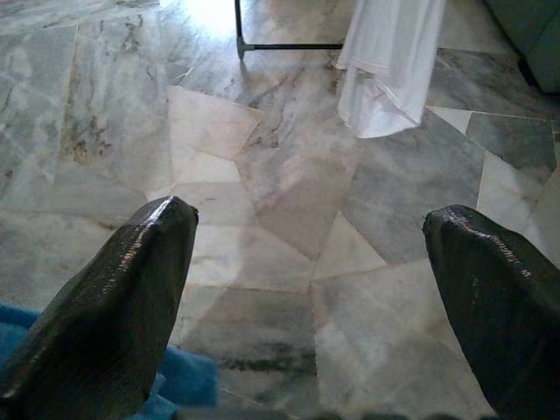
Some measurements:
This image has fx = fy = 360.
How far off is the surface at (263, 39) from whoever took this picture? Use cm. 120.6
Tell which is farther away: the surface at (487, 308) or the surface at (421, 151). surface at (421, 151)
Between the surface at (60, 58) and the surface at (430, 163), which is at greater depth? surface at (60, 58)
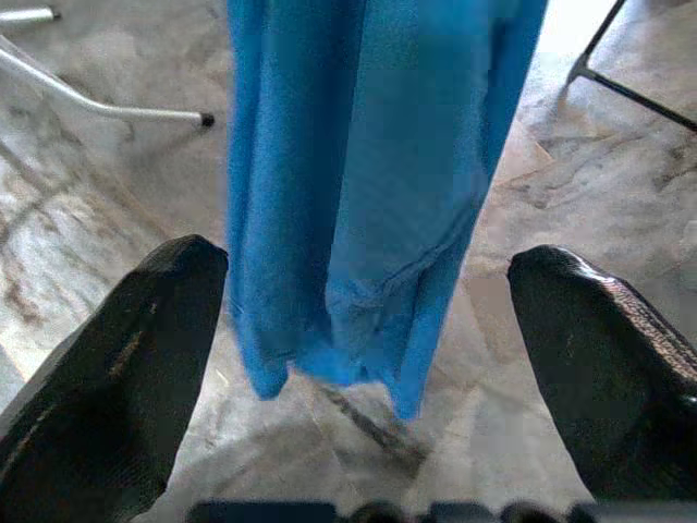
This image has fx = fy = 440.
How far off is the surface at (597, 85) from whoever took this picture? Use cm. 104.7
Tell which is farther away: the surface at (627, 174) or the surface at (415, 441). surface at (627, 174)
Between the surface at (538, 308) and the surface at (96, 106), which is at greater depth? surface at (96, 106)
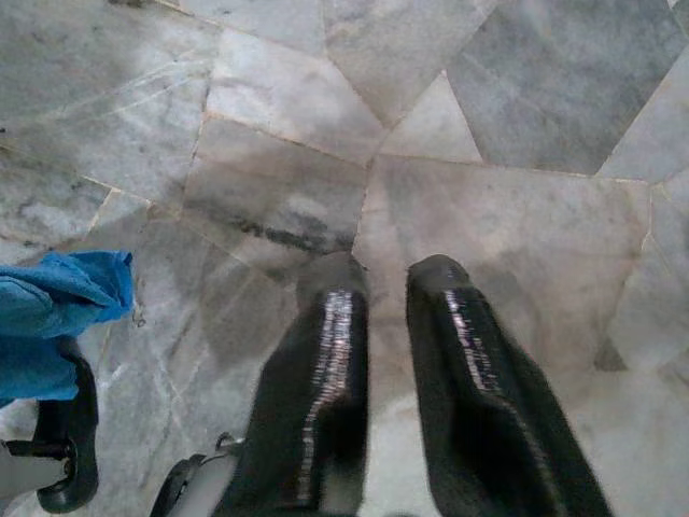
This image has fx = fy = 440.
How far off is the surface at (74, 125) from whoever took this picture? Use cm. 64.5
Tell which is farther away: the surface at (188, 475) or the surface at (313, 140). surface at (313, 140)
